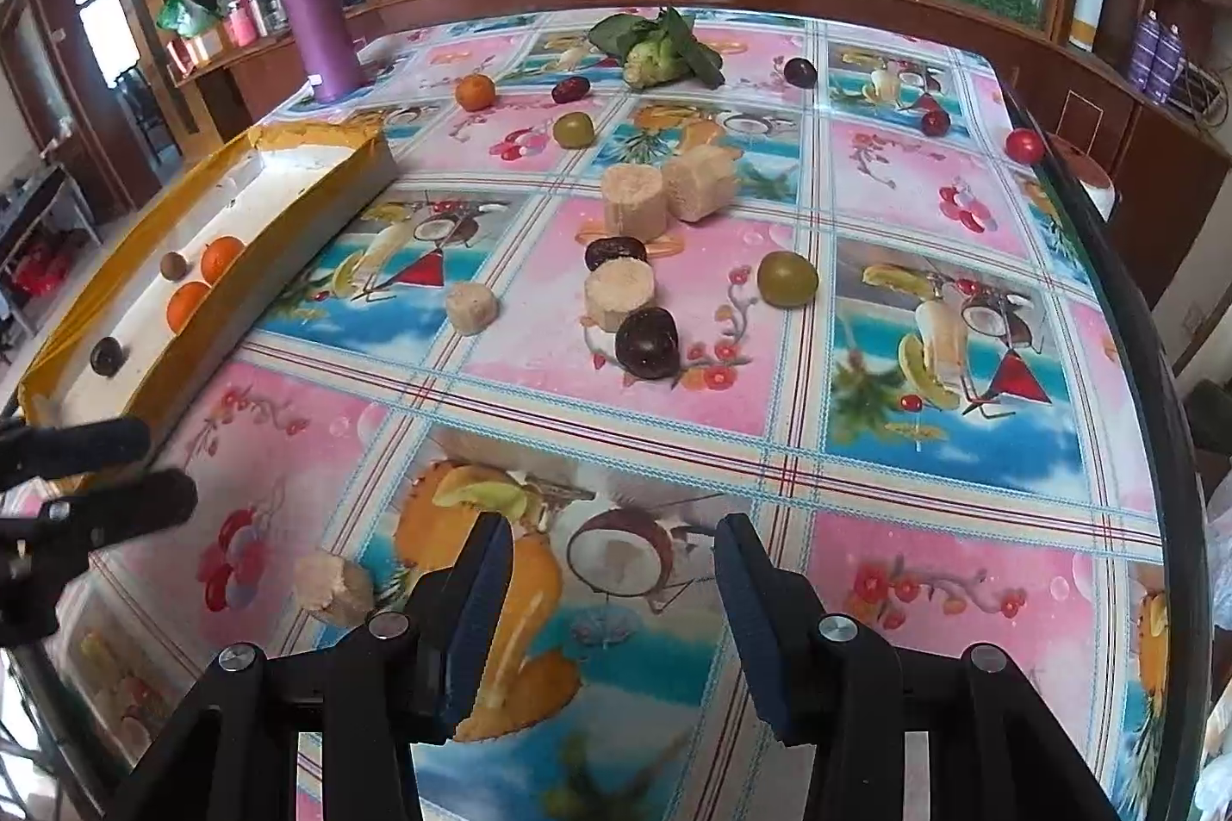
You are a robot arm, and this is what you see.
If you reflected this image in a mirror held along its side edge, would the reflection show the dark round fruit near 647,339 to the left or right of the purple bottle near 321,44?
Left

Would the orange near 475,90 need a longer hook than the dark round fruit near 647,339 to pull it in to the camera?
Yes

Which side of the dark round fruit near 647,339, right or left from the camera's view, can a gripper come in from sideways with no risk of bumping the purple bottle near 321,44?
Right

